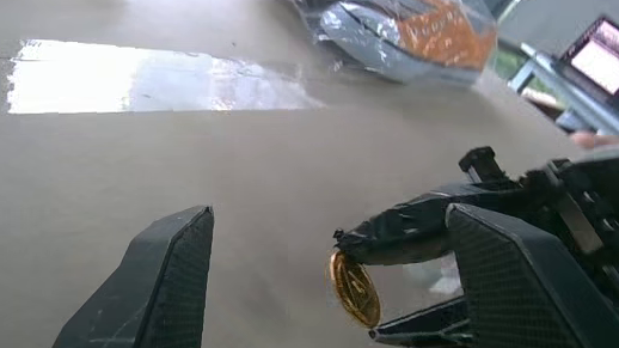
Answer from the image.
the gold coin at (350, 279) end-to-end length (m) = 0.024
